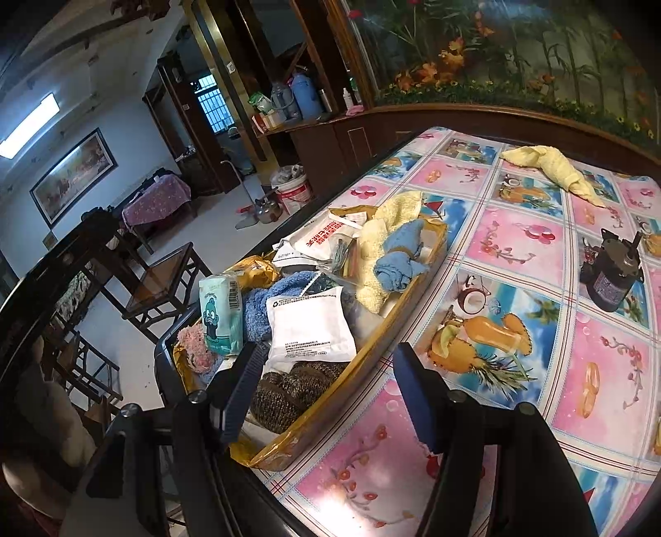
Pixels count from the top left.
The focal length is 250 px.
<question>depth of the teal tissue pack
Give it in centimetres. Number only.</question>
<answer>21.4</answer>
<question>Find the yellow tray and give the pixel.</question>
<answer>(288, 443)</answer>
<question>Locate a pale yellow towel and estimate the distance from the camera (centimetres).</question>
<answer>(373, 247), 25.8 centimetres</answer>
